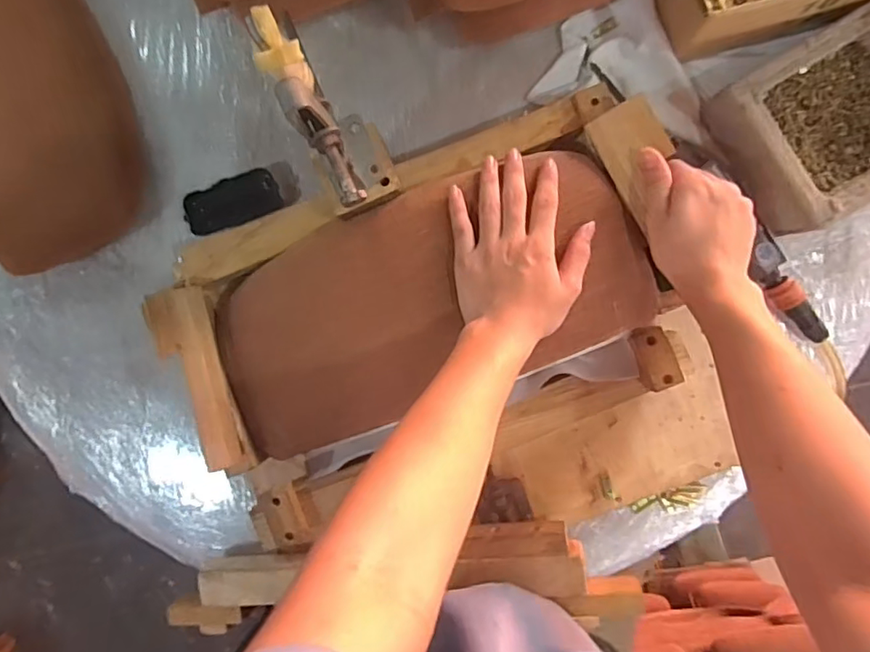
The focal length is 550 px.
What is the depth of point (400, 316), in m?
0.503
